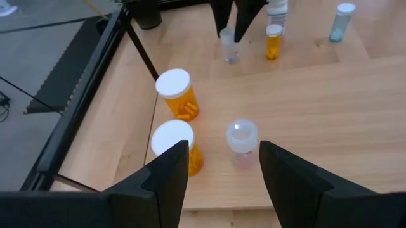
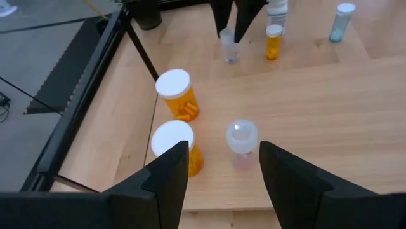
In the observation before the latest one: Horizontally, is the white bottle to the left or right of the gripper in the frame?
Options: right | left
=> right
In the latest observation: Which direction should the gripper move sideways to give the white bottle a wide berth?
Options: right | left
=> left
